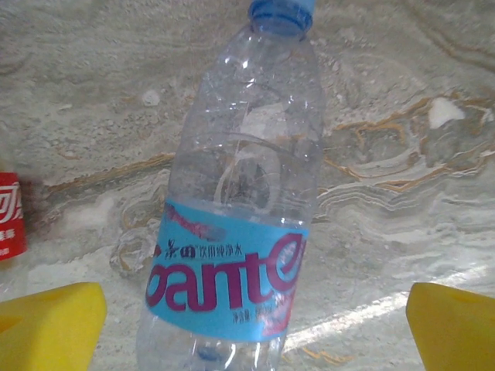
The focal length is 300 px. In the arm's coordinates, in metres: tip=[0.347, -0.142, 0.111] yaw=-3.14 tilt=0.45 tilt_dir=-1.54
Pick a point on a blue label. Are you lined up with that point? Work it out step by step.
Blue label: pixel (228, 282)
Where the gripper would land: (256, 275)
Error right in the image ≈ -0.010 m
Error up in the image ≈ -0.003 m
Image right, in the arm's axes = (cos(yaw), sin(yaw)) = (cos(-3.14), sin(-3.14)) = (-1.000, -0.002)
Image up, in the arm's axes = (-sin(yaw), cos(yaw)) = (0.002, -1.000)
Move = error right · image right + error up · image up = -0.010 · (-1.000, -0.002) + (-0.003) · (0.002, -1.000) = (0.010, 0.003) m
Goal = tip + move = (0.347, -0.142) + (0.010, 0.003) = (0.357, -0.139) m
Length of the move = √(0.010² + 0.003²) = 0.010 m
Lined up (within 0.02 m)? 0.010 < 0.02, so yes
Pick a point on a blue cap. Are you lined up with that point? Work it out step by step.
Blue cap: pixel (282, 11)
Where the gripper would land: (256, 275)
Error right in the image ≈ 0.012 m
Error up in the image ≈ 0.116 m
Image right, in the arm's axes = (cos(yaw), sin(yaw)) = (cos(-3.14), sin(-3.14)) = (-1.000, -0.002)
Image up, in the arm's axes = (-sin(yaw), cos(yaw)) = (0.002, -1.000)
Move = error right · image right + error up · image up = 0.012 · (-1.000, -0.002) + 0.116 · (0.002, -1.000) = (-0.012, -0.116) m
Goal = tip + move = (0.347, -0.142) + (-0.012, -0.116) = (0.335, -0.258) m
Length of the move = √((-0.012)² + (-0.116)²) = 0.117 m
Lined up (within 0.02 m)? 0.117 ≥ 0.02, so no
